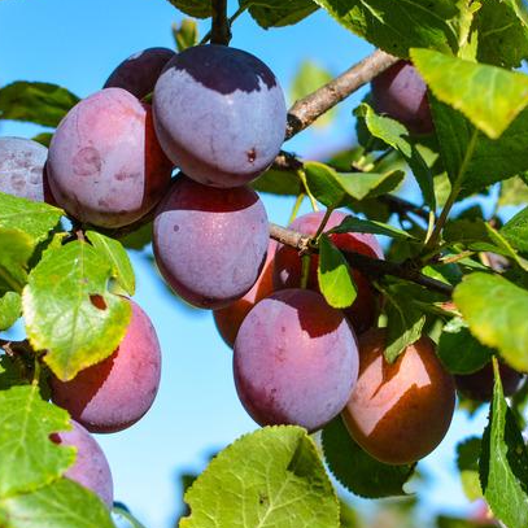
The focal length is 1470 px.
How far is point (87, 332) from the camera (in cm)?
40.9
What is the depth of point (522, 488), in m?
0.468
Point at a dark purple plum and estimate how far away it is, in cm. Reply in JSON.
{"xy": [219, 114], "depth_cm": 42.4}
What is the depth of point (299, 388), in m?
0.453
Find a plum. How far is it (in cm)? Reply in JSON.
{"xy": [295, 361], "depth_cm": 45.1}
